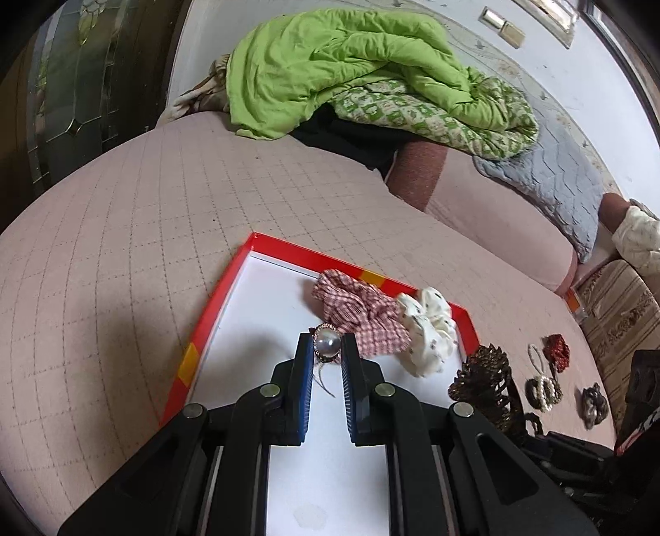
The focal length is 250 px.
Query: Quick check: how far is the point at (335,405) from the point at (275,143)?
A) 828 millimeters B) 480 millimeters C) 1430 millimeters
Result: B
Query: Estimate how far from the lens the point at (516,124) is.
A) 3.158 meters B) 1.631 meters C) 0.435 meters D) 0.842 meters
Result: C
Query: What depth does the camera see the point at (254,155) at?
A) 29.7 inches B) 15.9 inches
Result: B
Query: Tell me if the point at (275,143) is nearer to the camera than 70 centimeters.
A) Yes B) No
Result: A
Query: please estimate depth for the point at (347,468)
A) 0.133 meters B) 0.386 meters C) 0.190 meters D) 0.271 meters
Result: A
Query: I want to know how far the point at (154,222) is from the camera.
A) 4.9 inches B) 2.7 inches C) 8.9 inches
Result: C
